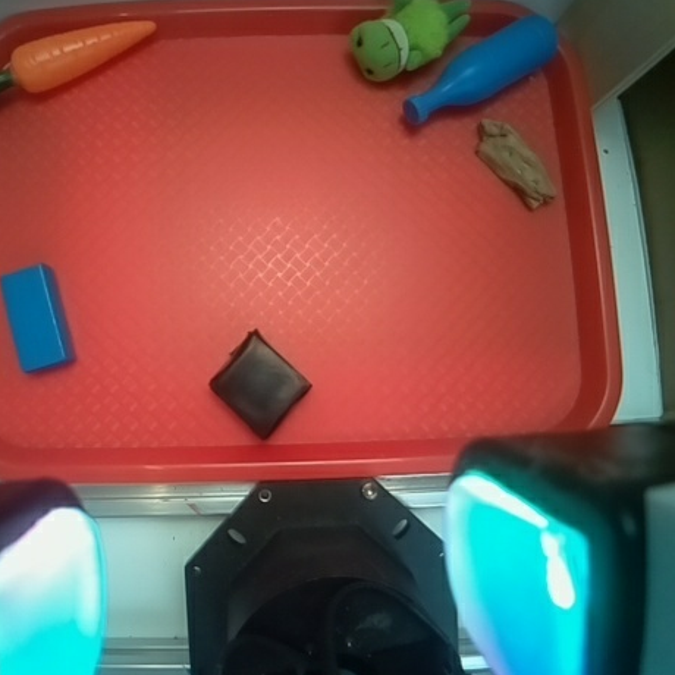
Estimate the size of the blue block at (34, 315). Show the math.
Real size ≈ 6.2 cm
Edges: (23, 269), (48, 369)
Size in the image = √((48 − 23)² + (369 − 269)²) = 103 px
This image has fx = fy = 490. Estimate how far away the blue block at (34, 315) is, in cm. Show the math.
Distance = focal length × real size ÷ size in the image = 490 × 6.2 ÷ 103 = 29.5 cm
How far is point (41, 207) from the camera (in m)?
0.297
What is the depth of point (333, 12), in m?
0.294
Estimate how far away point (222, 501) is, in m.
0.292
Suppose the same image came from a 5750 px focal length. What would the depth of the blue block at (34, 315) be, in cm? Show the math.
Distance = focal length × real size ÷ size in the image = 5750 × 6.2 ÷ 103 = 346.1 cm
